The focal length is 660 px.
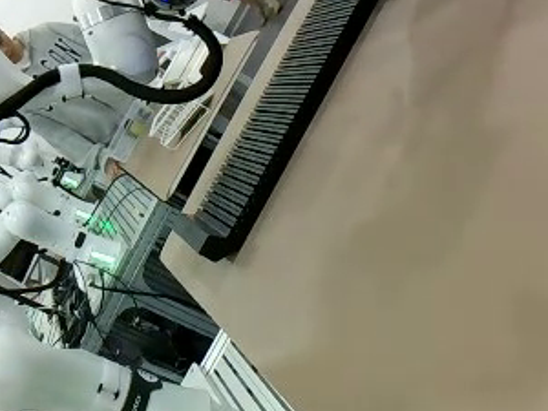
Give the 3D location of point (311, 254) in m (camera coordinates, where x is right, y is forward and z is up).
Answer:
(0.040, 0.704, -0.052)

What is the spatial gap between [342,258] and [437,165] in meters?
0.135

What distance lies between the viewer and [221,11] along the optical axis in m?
5.207

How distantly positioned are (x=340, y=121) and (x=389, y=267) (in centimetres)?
27.4

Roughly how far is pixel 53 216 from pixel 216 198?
3.966 ft

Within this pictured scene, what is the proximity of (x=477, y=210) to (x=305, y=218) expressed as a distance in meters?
0.279

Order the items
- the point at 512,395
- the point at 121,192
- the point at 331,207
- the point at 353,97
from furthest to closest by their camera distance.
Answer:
1. the point at 121,192
2. the point at 353,97
3. the point at 331,207
4. the point at 512,395

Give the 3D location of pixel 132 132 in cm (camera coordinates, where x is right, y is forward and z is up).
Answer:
(-64.1, 294.4, 33.9)

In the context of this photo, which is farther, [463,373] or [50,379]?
[50,379]

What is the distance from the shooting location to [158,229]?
2.051 meters

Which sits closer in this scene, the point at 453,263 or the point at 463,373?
the point at 463,373

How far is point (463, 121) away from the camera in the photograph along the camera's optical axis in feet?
1.911

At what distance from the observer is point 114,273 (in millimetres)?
2037

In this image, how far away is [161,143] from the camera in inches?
92.24

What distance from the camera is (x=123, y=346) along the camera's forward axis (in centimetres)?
232.4

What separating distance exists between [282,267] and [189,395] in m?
0.389

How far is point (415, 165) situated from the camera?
2.010 ft

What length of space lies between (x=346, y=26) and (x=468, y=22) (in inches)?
9.86

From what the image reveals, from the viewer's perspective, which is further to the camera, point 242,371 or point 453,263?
point 242,371

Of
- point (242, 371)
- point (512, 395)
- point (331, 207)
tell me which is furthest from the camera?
point (242, 371)

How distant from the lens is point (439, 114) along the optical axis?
0.619 m

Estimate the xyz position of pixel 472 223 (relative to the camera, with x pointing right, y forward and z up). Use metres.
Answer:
(0.157, 0.504, -0.013)

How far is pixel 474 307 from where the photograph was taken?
1.504 ft
